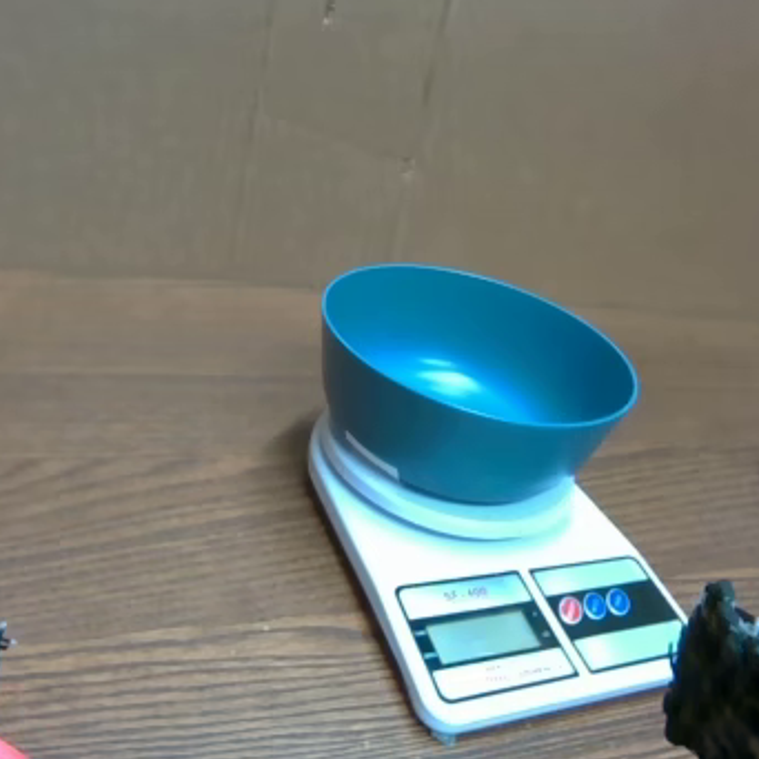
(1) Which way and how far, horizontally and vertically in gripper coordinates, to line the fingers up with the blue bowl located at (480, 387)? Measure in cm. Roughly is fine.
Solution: Right: 8 cm, then down: 13 cm.
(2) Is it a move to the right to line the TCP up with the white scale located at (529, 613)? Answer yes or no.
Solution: Yes.
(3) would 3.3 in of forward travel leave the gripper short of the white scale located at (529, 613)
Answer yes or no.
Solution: Yes.
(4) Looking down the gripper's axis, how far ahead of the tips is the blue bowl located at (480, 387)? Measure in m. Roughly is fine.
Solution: 0.33 m.
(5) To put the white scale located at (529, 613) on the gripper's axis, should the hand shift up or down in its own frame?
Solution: Down.
